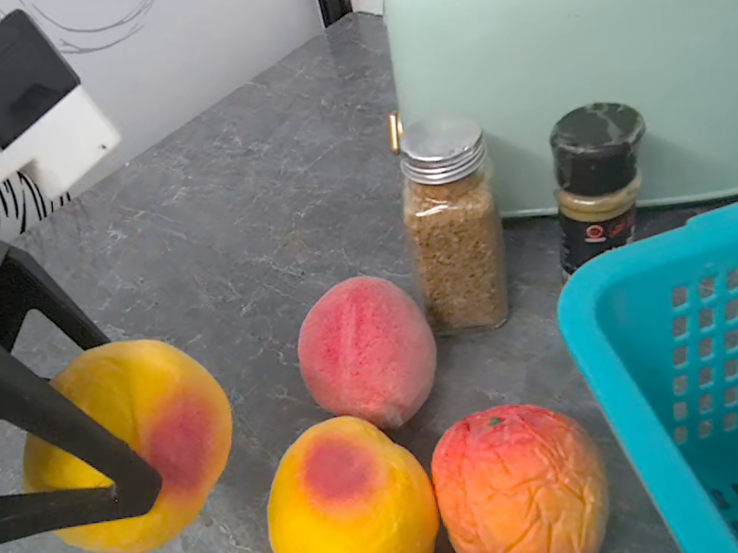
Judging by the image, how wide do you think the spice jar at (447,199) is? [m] approx. 0.047 m
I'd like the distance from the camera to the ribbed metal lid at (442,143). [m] approx. 0.317 m
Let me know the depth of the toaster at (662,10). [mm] approx. 314 mm
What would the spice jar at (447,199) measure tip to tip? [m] approx. 0.115 m
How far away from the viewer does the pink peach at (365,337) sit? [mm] approx. 310 mm
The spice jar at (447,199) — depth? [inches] approx. 12.9 in
